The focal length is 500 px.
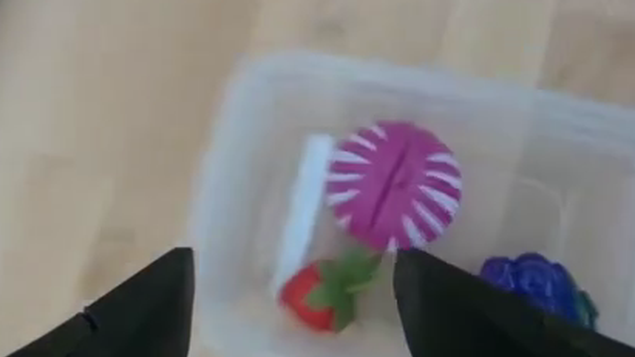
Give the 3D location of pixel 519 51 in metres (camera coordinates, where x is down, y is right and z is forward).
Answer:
(-0.059, 0.093, 0.248)

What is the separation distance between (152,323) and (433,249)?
181 mm

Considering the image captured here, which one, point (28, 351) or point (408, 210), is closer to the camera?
point (28, 351)

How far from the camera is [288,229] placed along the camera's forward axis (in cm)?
23.8

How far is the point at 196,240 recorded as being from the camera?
0.616 feet

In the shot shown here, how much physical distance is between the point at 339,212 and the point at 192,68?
0.11 m

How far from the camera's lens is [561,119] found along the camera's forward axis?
196mm

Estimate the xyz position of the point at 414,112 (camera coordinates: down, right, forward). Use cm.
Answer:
(-2.7, 3.9, 21.1)

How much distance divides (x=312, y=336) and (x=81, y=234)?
0.13 metres

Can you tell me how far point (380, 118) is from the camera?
21.8 cm

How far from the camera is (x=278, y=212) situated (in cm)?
24.0

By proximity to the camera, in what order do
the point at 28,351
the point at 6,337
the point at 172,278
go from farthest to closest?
1. the point at 6,337
2. the point at 172,278
3. the point at 28,351

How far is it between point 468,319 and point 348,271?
130 mm

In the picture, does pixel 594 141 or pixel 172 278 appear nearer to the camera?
pixel 172 278

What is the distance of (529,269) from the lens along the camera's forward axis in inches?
7.63

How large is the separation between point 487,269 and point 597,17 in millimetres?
135

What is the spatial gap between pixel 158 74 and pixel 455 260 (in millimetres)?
173

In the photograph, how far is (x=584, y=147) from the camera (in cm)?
20.7

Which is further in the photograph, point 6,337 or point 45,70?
point 45,70

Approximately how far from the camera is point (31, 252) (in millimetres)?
244

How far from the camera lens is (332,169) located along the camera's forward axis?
20.8 centimetres

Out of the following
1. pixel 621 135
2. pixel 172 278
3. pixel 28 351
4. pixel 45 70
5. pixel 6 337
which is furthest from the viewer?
pixel 45 70

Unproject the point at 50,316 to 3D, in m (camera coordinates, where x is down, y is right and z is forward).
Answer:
(0.070, -0.137, 0.239)
